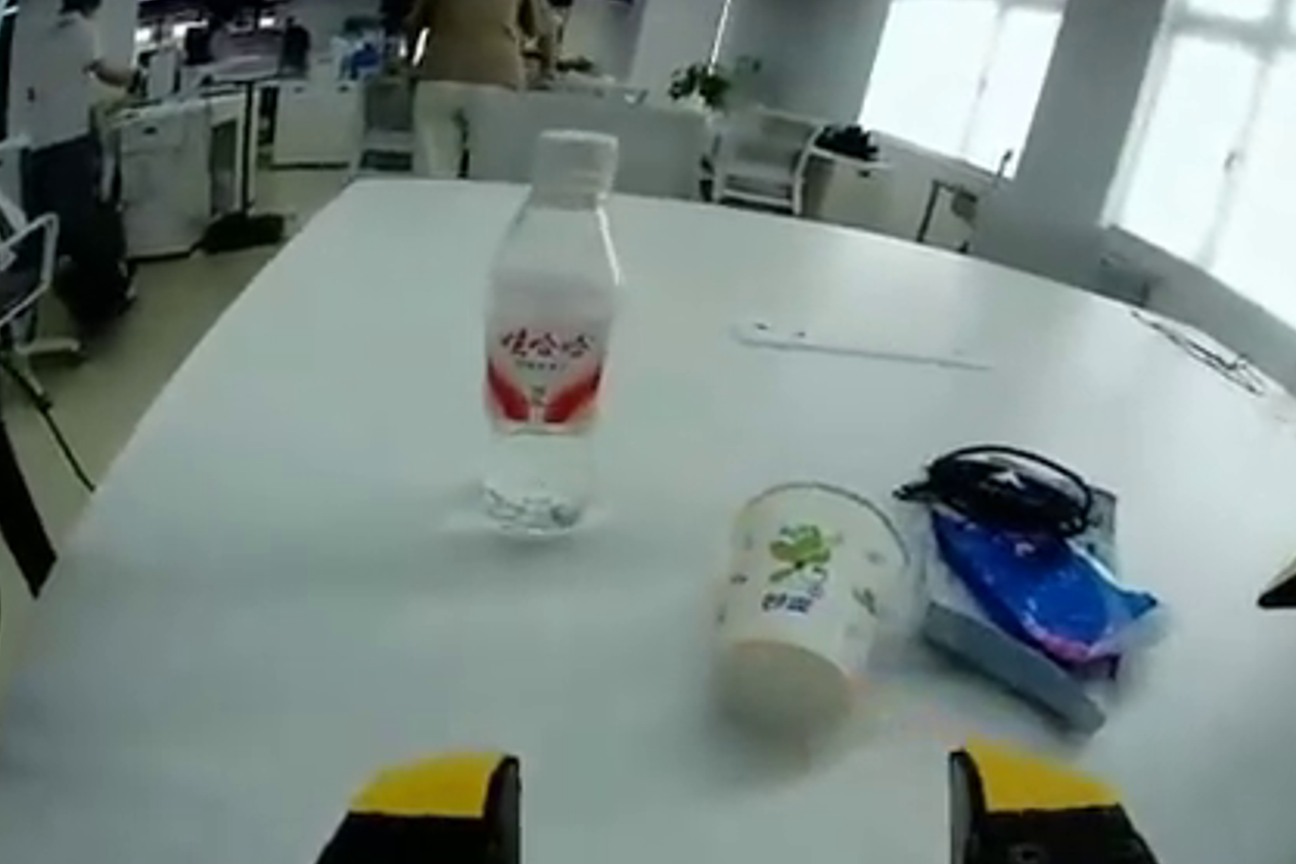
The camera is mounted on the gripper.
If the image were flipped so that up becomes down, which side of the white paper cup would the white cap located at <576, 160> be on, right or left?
left

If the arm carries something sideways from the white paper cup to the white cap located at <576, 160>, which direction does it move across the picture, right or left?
left

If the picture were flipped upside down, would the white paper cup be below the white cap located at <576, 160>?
no

